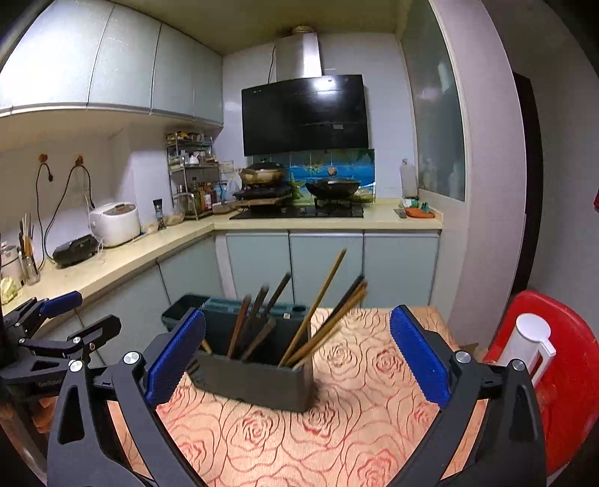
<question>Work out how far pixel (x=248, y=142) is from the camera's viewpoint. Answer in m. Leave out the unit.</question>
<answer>1.48</answer>
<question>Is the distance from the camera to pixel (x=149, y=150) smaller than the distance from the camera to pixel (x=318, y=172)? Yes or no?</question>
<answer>yes</answer>
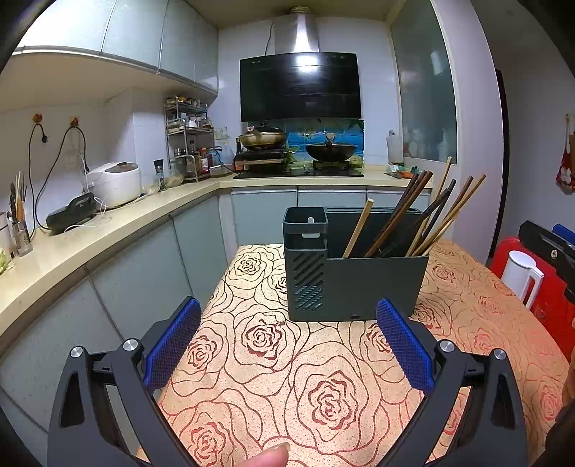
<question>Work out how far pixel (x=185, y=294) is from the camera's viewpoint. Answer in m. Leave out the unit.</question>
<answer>0.87</answer>
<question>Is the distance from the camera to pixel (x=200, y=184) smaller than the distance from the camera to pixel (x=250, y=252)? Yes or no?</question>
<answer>no</answer>
